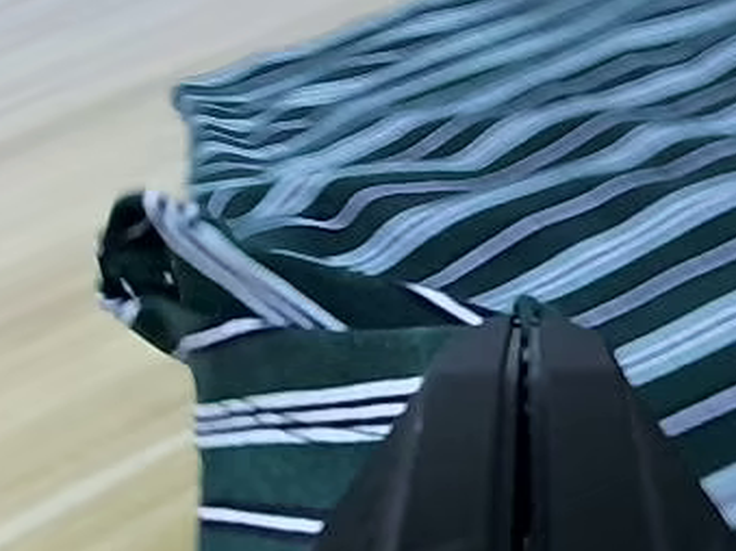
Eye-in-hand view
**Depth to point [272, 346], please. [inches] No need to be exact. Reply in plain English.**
6 in from the camera.

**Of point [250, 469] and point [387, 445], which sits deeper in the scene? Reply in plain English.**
Point [250, 469] is farther.

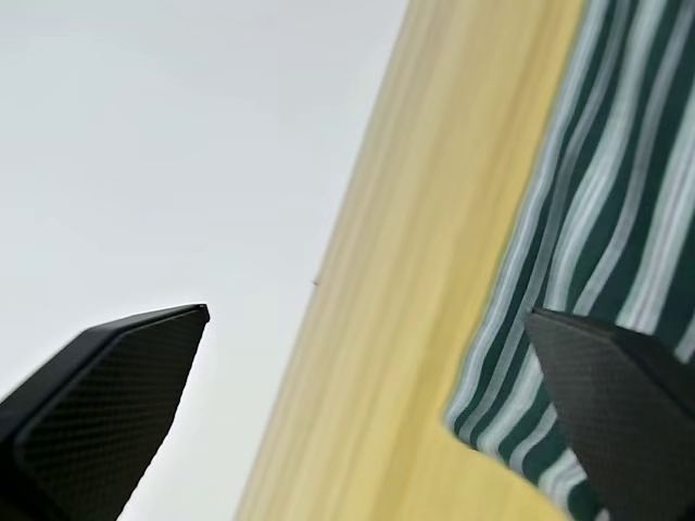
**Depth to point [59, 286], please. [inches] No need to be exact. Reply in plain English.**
20 in from the camera.

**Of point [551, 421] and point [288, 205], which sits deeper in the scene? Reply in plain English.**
Point [288, 205] is farther.

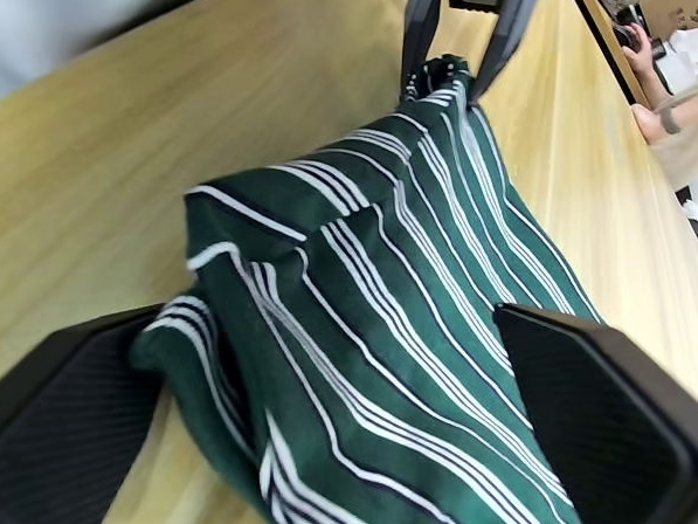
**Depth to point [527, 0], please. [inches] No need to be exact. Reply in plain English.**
8 in from the camera.

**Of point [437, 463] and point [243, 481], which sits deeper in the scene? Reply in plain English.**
Point [437, 463] is farther.

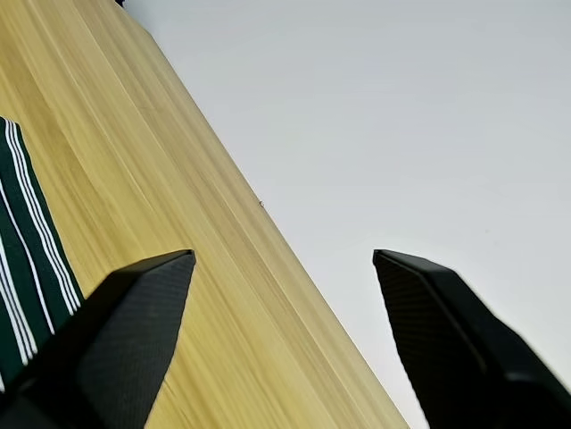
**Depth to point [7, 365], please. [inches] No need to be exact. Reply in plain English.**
6 in from the camera.

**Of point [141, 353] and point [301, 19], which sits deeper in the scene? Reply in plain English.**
Point [301, 19] is farther.

